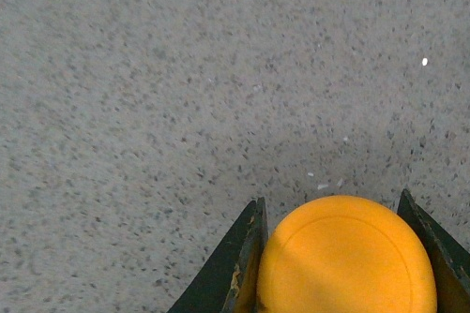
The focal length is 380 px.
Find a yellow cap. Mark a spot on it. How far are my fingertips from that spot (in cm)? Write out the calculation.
Where the fingertips would meet: at (324, 208), depth ≈ 10.2 cm
Yellow cap: at (346, 282), depth ≈ 7.3 cm
Ahead = object depth - fingertip depth = 7.3 - 10.2 = -2.9 cm
Right of the fingertips ≈ 0.2 cm
Down from the fingertips ≈ 0.9 cm
Straight-line distance = √(ahead² + right² + down²) = √((-2.9)² + 0.2² + 0.9²) = 3.0 cm
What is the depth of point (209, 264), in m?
0.073
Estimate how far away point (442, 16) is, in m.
0.211
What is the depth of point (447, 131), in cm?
18.1
